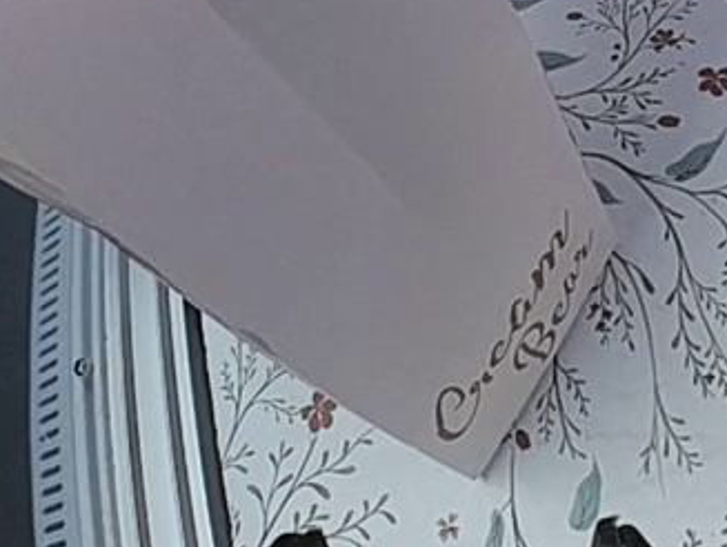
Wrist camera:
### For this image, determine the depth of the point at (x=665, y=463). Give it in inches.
10.0

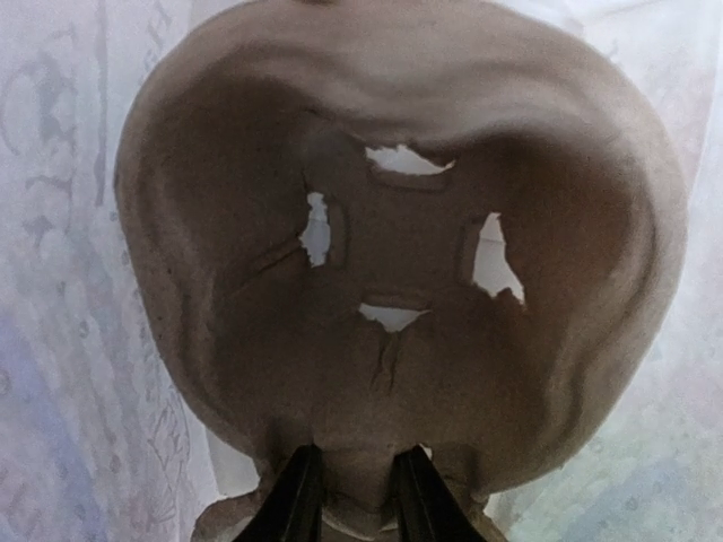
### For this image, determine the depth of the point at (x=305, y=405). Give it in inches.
4.0

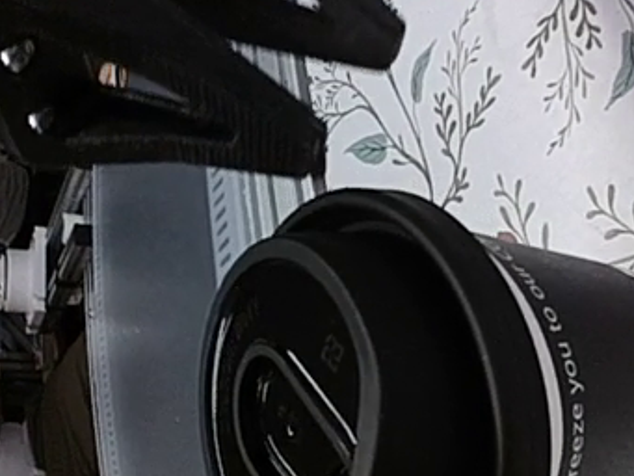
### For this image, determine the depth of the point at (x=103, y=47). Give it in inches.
4.1

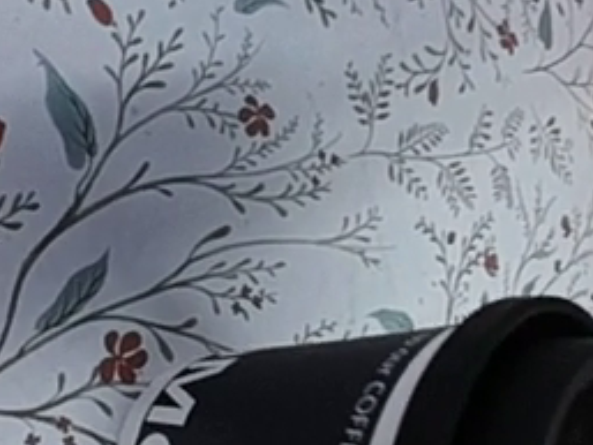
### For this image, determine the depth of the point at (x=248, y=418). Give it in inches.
6.2

